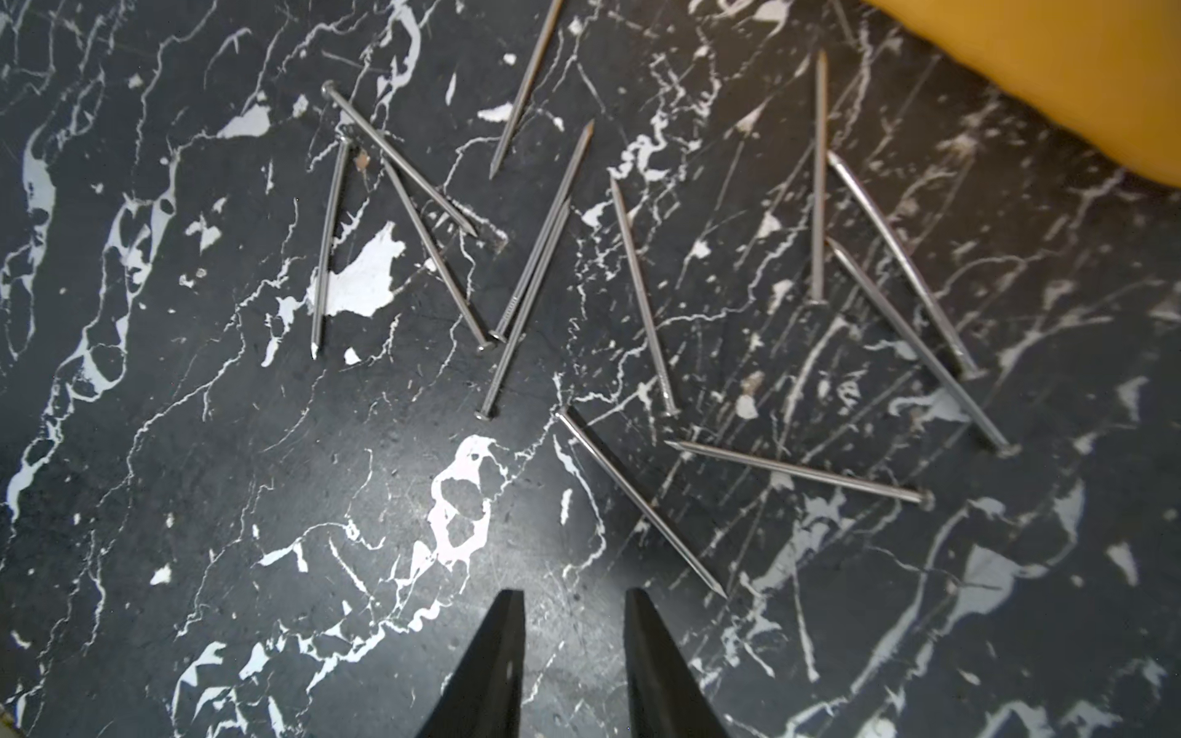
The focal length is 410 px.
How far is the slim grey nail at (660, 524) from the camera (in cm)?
12.2
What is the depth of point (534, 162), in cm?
14.3
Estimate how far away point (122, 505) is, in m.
0.16
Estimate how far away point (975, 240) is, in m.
0.12
